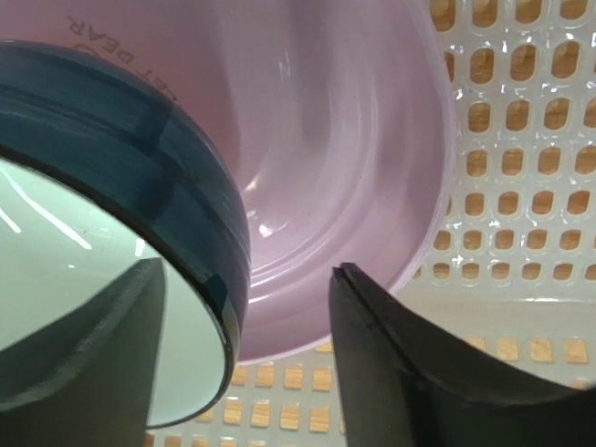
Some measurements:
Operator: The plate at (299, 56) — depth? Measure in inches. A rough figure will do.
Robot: roughly 6 in
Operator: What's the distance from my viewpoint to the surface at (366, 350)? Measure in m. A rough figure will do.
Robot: roughly 0.10 m
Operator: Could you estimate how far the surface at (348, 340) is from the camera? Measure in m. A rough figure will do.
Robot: roughly 0.12 m
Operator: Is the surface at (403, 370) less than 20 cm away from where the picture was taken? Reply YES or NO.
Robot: YES
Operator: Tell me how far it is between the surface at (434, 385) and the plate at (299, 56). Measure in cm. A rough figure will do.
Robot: roughly 11 cm
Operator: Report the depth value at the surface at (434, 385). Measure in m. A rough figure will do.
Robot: roughly 0.07 m
